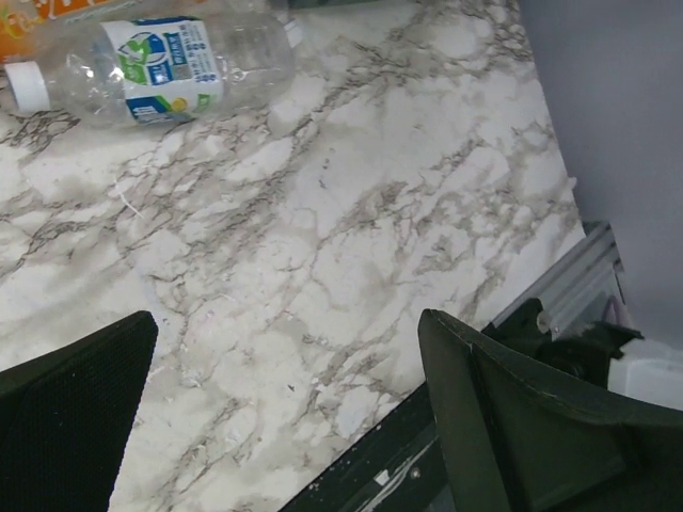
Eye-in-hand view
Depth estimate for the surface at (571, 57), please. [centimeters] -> It's about 65.9 cm away.
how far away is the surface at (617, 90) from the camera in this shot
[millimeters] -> I'd say 642 mm.
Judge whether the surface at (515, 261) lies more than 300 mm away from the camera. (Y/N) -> Y
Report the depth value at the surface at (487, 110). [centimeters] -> Looks like 59.4 cm.
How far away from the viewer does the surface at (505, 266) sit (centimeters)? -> Roughly 61.0 cm.
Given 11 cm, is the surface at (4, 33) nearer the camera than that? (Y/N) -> N
